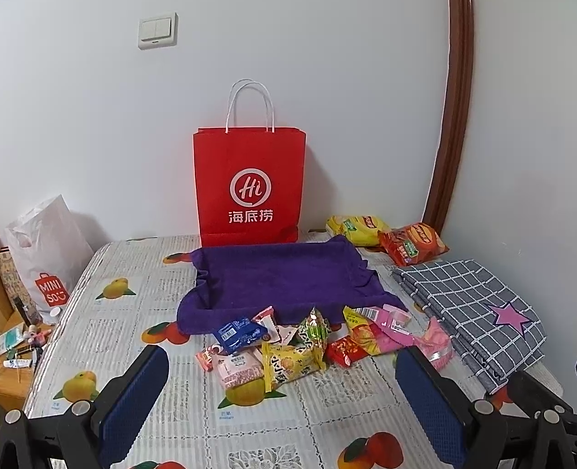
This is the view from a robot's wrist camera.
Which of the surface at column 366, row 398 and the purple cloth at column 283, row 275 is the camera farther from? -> Farther: the purple cloth at column 283, row 275
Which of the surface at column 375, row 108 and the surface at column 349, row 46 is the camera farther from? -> Farther: the surface at column 375, row 108
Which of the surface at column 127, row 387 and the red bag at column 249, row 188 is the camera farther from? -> Farther: the red bag at column 249, row 188
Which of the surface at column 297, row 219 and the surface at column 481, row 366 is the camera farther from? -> Farther: the surface at column 297, row 219
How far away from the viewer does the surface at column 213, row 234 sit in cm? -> I'd estimate 61.0 cm.
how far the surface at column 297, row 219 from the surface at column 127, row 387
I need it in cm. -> Straight line: 58.1 cm.
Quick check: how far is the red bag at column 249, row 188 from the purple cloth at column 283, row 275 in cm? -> Straight line: 19.2 cm.
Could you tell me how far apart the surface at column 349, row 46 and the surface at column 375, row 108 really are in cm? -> About 18.2 cm apart.
